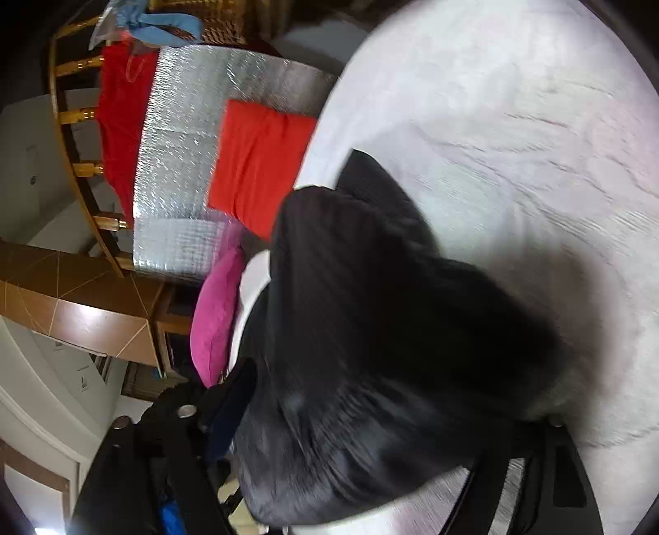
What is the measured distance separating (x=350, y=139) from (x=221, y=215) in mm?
765

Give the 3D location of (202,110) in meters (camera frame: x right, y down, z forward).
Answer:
(-0.436, -0.597, 0.598)

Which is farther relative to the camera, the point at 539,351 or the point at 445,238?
the point at 445,238

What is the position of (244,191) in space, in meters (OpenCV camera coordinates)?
(-0.273, -0.302, 0.701)

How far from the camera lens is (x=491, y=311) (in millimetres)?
91

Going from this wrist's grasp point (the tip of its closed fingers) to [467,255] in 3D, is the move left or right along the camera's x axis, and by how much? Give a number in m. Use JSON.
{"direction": "right", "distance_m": 0.064}

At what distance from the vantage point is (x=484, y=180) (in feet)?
0.33

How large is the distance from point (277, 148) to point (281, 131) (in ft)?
0.16

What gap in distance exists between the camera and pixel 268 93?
61.9cm

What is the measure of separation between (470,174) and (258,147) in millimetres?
672

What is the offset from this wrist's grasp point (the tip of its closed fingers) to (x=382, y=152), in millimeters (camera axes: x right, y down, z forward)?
(42, -157, 68)

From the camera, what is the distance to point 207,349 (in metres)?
0.65

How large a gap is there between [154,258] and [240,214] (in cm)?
50.6

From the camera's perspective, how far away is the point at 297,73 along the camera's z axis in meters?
0.59

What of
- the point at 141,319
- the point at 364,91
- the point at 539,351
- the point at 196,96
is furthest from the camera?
the point at 141,319

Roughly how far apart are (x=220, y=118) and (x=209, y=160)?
0.16m

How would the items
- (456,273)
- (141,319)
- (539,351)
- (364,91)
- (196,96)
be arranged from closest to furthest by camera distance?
(539,351) → (456,273) → (364,91) → (196,96) → (141,319)

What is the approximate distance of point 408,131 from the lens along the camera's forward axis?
164mm

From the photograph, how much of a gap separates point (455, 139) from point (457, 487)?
0.611ft

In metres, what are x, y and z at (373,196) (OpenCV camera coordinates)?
(0.031, -0.072, 0.186)

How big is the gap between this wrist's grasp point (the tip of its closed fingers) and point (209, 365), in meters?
0.71

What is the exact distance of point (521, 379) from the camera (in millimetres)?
73

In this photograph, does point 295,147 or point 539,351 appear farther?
point 295,147

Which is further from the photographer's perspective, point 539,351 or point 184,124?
point 184,124

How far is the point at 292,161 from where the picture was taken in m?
0.59

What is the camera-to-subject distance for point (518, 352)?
7.7 centimetres

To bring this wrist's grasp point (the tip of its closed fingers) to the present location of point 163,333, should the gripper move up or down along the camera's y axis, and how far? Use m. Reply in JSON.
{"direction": "down", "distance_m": 0.155}
